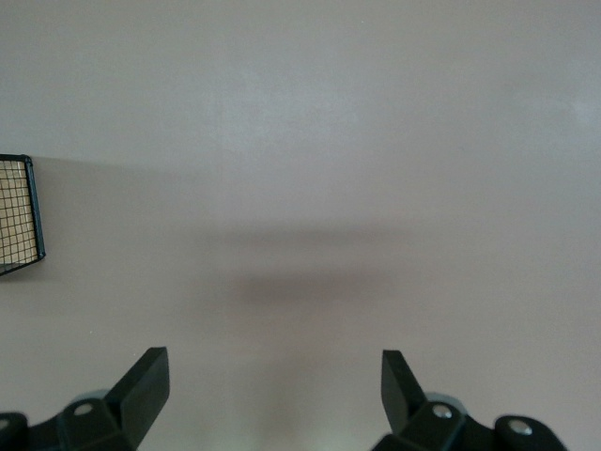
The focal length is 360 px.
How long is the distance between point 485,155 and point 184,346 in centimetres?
57.3

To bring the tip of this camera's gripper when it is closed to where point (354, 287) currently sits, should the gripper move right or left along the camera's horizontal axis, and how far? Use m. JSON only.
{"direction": "right", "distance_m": 0.095}

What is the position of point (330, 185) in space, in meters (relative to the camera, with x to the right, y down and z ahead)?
(0.042, -0.064, 0.564)

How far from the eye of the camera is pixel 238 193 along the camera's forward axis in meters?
0.560

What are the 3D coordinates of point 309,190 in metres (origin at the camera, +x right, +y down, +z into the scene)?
(0.010, -0.057, 0.564)

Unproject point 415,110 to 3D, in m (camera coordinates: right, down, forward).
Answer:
(0.171, -0.177, 0.551)

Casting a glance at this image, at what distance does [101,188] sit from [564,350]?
81.9 centimetres

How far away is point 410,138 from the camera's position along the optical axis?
0.558 metres

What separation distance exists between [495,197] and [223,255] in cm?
44.3

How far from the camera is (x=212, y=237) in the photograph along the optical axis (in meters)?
0.569

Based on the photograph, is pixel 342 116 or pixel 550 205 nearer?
pixel 342 116

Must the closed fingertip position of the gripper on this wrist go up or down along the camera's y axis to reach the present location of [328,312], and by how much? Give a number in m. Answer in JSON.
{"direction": "down", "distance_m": 0.081}

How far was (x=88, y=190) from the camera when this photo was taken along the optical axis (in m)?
0.549

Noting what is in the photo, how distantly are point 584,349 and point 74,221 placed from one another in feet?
2.888

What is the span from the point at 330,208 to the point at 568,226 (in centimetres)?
39.8

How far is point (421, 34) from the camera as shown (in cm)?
53.2

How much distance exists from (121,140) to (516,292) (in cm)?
67.8

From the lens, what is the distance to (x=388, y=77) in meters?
0.541

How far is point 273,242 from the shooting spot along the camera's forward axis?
575 millimetres

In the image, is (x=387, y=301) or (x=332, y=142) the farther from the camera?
(x=387, y=301)

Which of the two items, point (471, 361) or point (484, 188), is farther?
point (471, 361)

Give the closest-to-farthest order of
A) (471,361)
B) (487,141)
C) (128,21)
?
1. (128,21)
2. (487,141)
3. (471,361)

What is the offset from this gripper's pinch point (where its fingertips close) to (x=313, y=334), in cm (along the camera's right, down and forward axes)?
(2.8, 12.0, 44.1)

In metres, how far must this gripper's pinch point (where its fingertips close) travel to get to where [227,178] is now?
0.426

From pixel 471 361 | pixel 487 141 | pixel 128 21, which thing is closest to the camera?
pixel 128 21

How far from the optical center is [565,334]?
627 mm

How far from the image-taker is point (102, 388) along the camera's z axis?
1.983 ft
